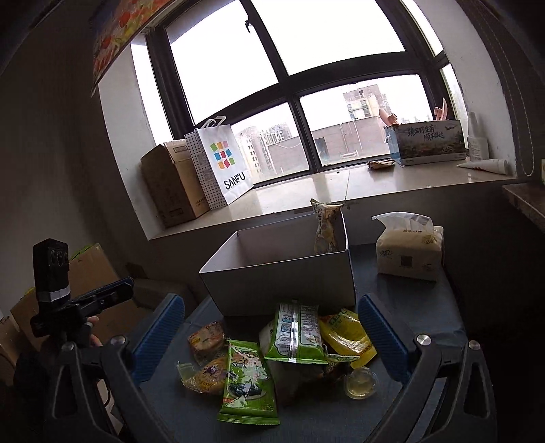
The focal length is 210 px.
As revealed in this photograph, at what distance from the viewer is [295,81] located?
82.4 cm

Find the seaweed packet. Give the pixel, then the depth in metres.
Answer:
(247, 383), 0.235 metres

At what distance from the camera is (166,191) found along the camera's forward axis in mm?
912

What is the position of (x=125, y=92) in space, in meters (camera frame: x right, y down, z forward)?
(-0.801, -0.802, 0.749)

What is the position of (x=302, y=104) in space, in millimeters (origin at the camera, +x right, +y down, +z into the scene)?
(171, -665, 904)

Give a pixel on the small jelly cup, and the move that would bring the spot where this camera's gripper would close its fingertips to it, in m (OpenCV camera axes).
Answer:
(361, 383), offset (0.112, 0.144, 0.060)

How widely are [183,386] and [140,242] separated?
90.4 cm

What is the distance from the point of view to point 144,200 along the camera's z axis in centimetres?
91.6

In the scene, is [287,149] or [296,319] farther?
[287,149]

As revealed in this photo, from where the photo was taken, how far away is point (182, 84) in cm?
105.4

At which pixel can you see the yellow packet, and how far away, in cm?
(346, 332), 27.5 cm

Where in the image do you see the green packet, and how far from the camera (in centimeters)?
(296, 336), 25.8 centimeters

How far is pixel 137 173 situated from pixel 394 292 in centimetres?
113.7

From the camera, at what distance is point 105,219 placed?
105.5 centimetres

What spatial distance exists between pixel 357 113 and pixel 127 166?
1160 mm

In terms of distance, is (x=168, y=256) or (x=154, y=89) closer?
(x=168, y=256)

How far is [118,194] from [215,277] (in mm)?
878

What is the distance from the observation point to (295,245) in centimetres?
54.3

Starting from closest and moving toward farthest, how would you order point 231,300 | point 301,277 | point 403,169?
point 301,277
point 231,300
point 403,169

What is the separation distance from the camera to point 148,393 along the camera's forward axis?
26.4 centimetres

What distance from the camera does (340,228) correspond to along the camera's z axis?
433 millimetres
